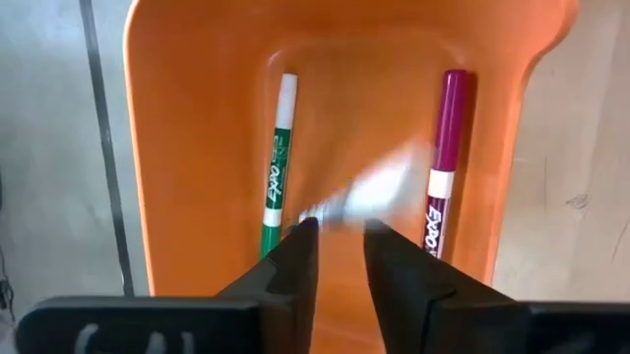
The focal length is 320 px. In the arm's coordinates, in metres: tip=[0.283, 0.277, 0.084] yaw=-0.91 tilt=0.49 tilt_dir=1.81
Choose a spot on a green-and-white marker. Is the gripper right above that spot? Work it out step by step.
Green-and-white marker: at (274, 201)
Spot straight below the gripper: (392, 198)
Gap right in the image ≈ -0.066 m
Gap up in the image ≈ -0.005 m
Image right, in the arm's axes = (cos(yaw), sin(yaw)) = (cos(-0.91), sin(-0.91)) = (0.614, -0.790)
Image up, in the arm's axes = (-sin(yaw), cos(yaw)) = (0.790, 0.614)
Move = gap right * image right + gap up * image up = -0.066 * (0.614, -0.790) + (-0.005) * (0.790, 0.614) = (-0.044, 0.049) m
Goal = tip + move = (0.283, 0.277) + (-0.044, 0.049) = (0.239, 0.326) m
Length of the move = sqrt((-0.044)^2 + 0.049^2) = 0.066 m
Lined up (within 0.02 m)? 0.066 >= 0.02, so no
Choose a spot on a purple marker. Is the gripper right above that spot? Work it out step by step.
Purple marker: at (454, 80)
Spot straight below the gripper: (392, 198)
Gap right in the image ≈ 0.028 m
Gap up in the image ≈ 0.058 m
Image right, in the arm's axes = (cos(yaw), sin(yaw)) = (cos(-0.91), sin(-0.91)) = (0.614, -0.790)
Image up, in the arm's axes = (-sin(yaw), cos(yaw)) = (0.790, 0.614)
Move = gap right * image right + gap up * image up = 0.028 * (0.614, -0.790) + 0.058 * (0.790, 0.614) = (0.063, 0.013) m
Goal = tip + move = (0.283, 0.277) + (0.063, 0.013) = (0.346, 0.290) m
Length of the move = sqrt(0.063^2 + 0.013^2) = 0.064 m
Lined up (within 0.02 m)? 0.064 >= 0.02, so no
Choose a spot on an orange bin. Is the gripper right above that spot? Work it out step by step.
Orange bin: at (370, 49)
Spot straight below the gripper: (392, 198)
Gap right in the image ≈ -0.011 m
Gap up in the image ≈ 0.076 m
Image right, in the arm's axes = (cos(yaw), sin(yaw)) = (cos(-0.91), sin(-0.91)) = (0.614, -0.790)
Image up, in the arm's axes = (-sin(yaw), cos(yaw)) = (0.790, 0.614)
Move = gap right * image right + gap up * image up = -0.011 * (0.614, -0.790) + 0.076 * (0.790, 0.614) = (0.053, 0.055) m
Goal = tip + move = (0.283, 0.277) + (0.053, 0.055) = (0.336, 0.332) m
Length of the move = sqrt(0.053^2 + 0.055^2) = 0.076 m
Lined up (within 0.02 m)? 0.076 >= 0.02, so no
